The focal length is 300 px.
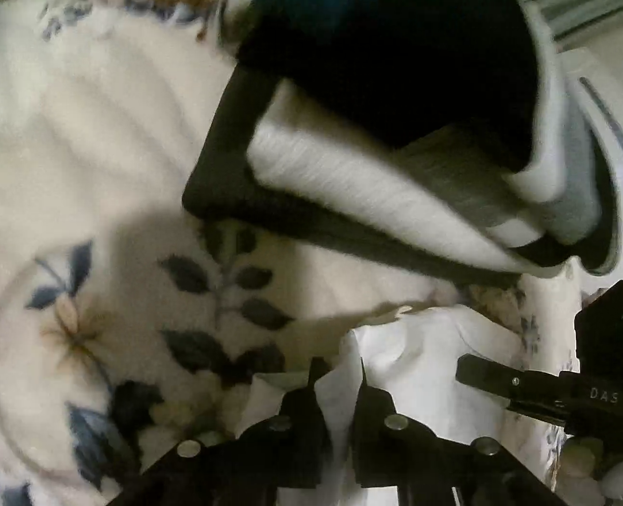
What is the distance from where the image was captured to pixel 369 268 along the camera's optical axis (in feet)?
0.518

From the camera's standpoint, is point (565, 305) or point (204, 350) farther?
point (565, 305)

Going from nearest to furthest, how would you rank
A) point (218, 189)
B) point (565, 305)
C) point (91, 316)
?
point (91, 316) < point (218, 189) < point (565, 305)

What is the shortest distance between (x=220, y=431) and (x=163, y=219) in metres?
0.083

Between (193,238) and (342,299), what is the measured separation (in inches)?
2.95

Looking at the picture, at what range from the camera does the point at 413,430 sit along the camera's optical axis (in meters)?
0.072

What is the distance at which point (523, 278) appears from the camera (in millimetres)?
267

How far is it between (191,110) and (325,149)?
81mm

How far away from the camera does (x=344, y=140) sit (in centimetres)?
8.5

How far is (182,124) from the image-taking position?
119 millimetres

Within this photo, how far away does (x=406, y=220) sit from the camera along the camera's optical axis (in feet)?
0.367

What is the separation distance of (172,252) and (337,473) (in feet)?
0.335

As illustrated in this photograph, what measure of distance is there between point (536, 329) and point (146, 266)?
364 millimetres

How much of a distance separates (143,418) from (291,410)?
0.054m

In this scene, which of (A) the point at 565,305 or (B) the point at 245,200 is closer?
(B) the point at 245,200

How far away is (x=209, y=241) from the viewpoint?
113mm

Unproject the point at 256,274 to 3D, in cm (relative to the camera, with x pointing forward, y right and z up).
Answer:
(12.1, -2.3, -0.9)

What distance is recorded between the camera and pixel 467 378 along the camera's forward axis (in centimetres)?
15.3

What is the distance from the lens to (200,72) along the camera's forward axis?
13.1 centimetres

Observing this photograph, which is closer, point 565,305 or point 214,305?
point 214,305

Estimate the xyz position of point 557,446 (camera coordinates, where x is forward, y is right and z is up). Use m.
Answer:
(0.255, 0.370, -0.281)

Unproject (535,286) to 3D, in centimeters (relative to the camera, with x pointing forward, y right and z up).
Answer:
(28.2, 27.0, -3.3)

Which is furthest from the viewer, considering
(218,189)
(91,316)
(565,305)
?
(565,305)
